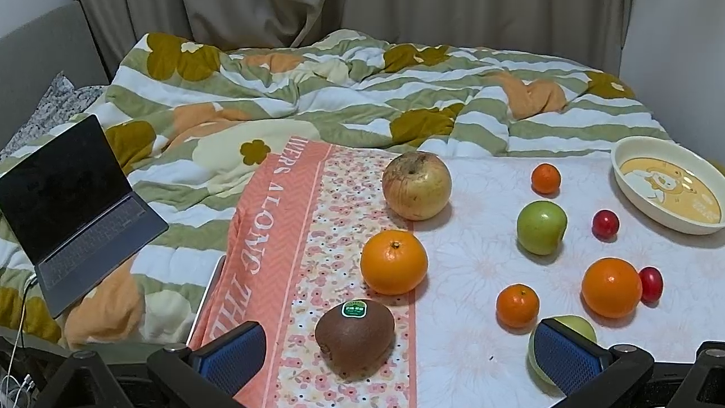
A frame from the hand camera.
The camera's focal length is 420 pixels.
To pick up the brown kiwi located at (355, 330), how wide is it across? Approx. 6.1 centimetres
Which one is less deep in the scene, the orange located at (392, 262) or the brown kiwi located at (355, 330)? The brown kiwi
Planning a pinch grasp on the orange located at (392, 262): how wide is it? Approx. 5.7 centimetres
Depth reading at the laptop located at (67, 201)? Approx. 68.2 centimetres
